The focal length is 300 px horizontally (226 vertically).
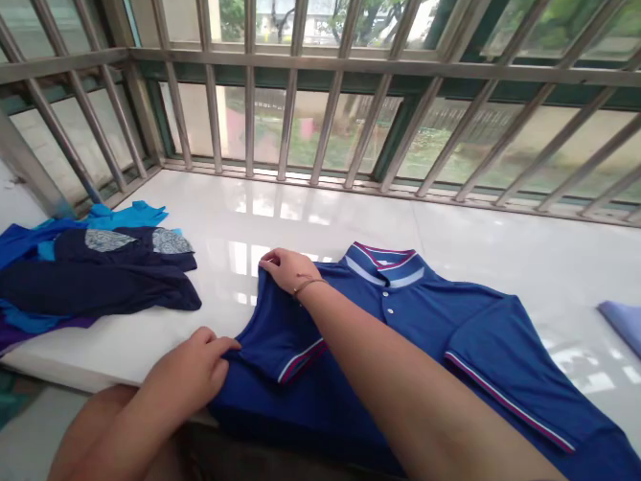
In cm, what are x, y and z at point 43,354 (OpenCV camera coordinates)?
(-51.4, 28.4, 51.6)

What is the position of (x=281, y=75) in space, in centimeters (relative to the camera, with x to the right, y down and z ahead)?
(-8.3, -49.9, 60.8)

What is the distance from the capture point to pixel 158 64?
0.615m

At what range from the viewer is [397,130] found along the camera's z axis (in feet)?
2.553

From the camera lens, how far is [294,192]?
928 mm

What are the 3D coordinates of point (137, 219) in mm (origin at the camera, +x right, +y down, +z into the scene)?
(-434, -58, 644)

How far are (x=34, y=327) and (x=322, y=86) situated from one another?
0.856 m

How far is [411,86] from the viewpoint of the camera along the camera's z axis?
0.674 metres

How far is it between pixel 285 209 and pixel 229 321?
590 millimetres

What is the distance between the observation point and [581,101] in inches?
26.12

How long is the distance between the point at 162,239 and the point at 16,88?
44.3 cm

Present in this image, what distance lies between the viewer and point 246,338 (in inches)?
20.24

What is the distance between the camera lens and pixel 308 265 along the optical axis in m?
0.571

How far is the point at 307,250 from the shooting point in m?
1.237

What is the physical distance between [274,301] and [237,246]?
2.566 feet

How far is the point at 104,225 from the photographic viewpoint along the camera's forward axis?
59.3 centimetres
